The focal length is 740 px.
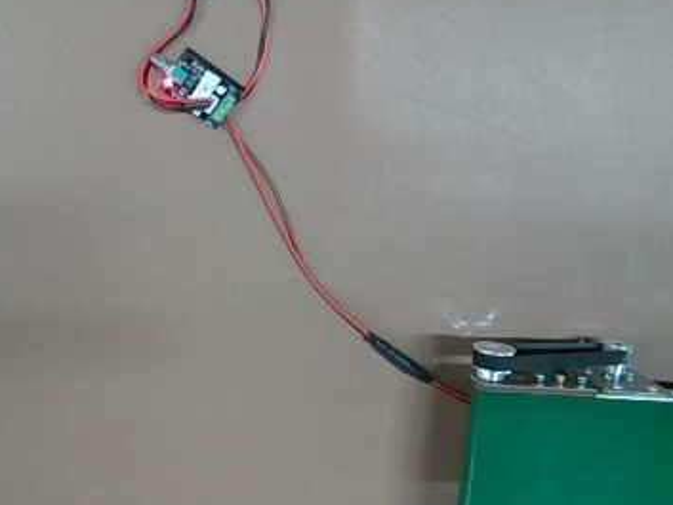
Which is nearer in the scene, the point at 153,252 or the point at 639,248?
the point at 153,252

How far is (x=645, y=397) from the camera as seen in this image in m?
0.53

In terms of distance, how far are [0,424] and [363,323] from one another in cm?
28.6

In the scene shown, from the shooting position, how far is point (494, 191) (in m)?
0.56

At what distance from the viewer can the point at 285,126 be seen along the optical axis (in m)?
0.53

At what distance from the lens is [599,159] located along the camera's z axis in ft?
1.86

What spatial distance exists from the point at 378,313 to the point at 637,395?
7.15 inches

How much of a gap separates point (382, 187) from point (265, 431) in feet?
0.67

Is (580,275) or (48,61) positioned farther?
(580,275)

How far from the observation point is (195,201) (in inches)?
20.74

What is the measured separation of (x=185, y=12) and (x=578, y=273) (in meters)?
0.34

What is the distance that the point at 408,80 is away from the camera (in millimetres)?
536

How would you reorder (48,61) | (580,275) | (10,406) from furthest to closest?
(580,275) → (10,406) → (48,61)

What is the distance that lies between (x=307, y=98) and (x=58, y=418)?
0.30 meters

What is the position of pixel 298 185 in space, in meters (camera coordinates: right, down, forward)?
(-0.029, -0.048, 0.536)

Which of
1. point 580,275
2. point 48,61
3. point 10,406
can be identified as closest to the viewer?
point 48,61

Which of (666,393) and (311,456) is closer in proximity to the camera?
(666,393)

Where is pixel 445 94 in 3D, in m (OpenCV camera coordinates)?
(0.075, -0.112, 0.542)

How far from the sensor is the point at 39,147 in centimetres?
50.3

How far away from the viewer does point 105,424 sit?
54.4 centimetres

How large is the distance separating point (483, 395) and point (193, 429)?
214mm

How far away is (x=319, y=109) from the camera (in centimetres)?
53.0

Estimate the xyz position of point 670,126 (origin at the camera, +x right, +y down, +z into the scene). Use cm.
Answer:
(23.8, -9.1, 57.1)
